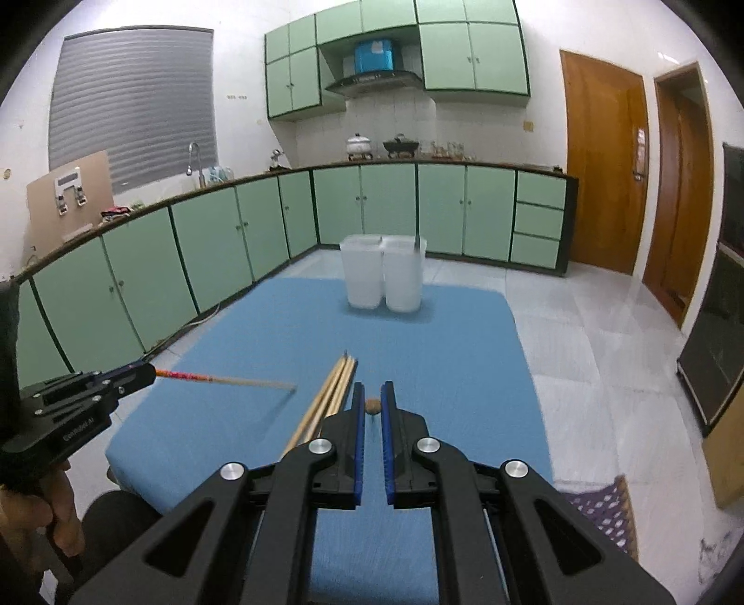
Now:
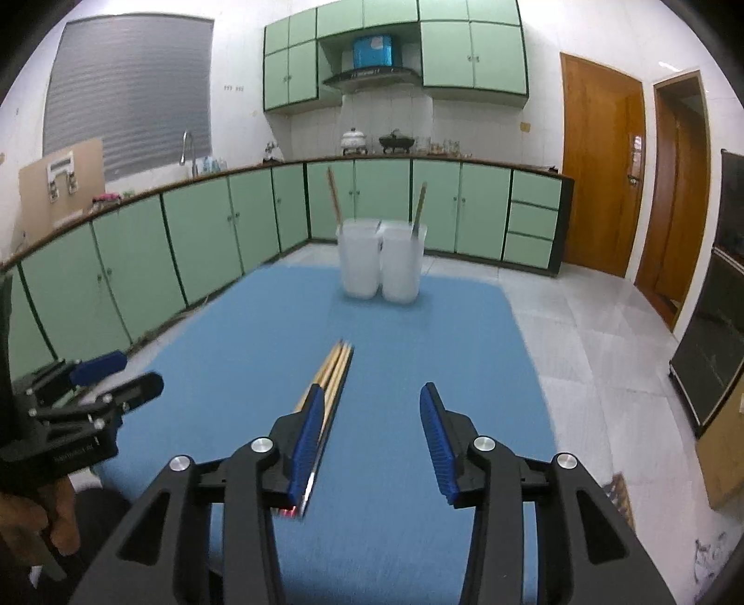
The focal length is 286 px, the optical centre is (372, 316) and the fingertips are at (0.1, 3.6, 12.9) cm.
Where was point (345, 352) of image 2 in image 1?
[349, 366]
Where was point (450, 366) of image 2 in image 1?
[452, 373]
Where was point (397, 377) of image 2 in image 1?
[398, 387]
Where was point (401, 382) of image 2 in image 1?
[404, 391]
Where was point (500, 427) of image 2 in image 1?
[493, 433]
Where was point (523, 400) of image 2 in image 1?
[517, 408]
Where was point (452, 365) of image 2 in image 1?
[454, 372]
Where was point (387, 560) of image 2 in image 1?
[383, 554]
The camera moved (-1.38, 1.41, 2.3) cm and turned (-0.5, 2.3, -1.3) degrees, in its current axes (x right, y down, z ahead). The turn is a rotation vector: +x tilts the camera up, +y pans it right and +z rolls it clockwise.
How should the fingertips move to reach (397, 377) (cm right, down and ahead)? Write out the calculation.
In image 1: (398, 387)
Lens distortion: small
With the camera's turn undone = (398, 387) rotated by (0.5, -2.3, 1.3) degrees = (385, 385)
Parallax in x = 385 - 397 = -12 px
Pixels from centre = 385 - 372 = 13 px
Depth = (focal length * move right - pixels from centre * move ahead) / parallax = (286 * (-1.38) - 13 * 2.3) / (-12) = (-394.68 - 29.9) / (-12) = -424.58 / (-12) = 35.4 cm
Right of the camera ~ 3.2 cm
Down from the camera ~ 7.7 cm
Offset = (right, down, depth) - fingertips = (3.2, 7.7, 35.4) - (0.1, 3.6, 12.9) = (3.1, 4.1, 22.5) cm
Is that point where the fingertips would close? no
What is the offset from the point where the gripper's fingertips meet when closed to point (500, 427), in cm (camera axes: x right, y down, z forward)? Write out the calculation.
In image 1: (493, 433)
Lens distortion: large, but it mostly cancels out here
With the camera's turn undone = (493, 433) rotated by (0.5, -2.3, 1.3) degrees = (477, 431)
Parallax in x = 477 - 500 = -23 px
Pixels from centre = 477 - 372 = 105 px
Depth = (focal length * move right - pixels from centre * move ahead) / parallax = (286 * (-1.38) - 105 * 2.3) / (-23) = (-394.68 - 241.5) / (-23) = -636.18 / (-23) = 27.7 cm
Right of the camera ~ 14.2 cm
Down from the camera ~ 12.3 cm
Offset = (right, down, depth) - fingertips = (14.2, 12.3, 27.7) - (0.1, 3.6, 12.9) = (14.1, 8.7, 14.8) cm
Is that point where the fingertips would close? no
